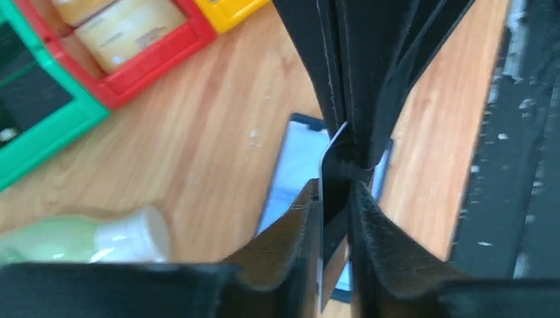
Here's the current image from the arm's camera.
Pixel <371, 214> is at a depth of 4 in.
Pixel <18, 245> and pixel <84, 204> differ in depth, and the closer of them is pixel <18, 245>.
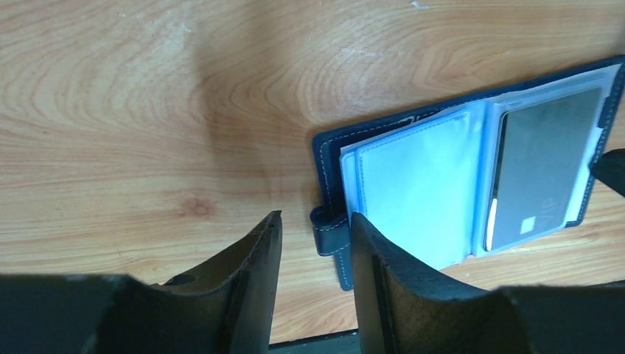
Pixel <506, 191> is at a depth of 6 in.
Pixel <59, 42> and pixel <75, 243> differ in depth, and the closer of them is pixel <59, 42>.
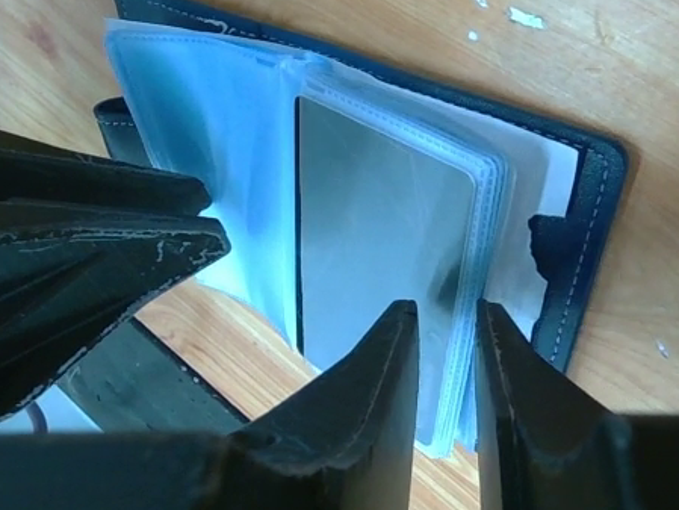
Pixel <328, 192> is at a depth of 7 in.
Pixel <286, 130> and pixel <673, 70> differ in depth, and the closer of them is pixel <673, 70>.
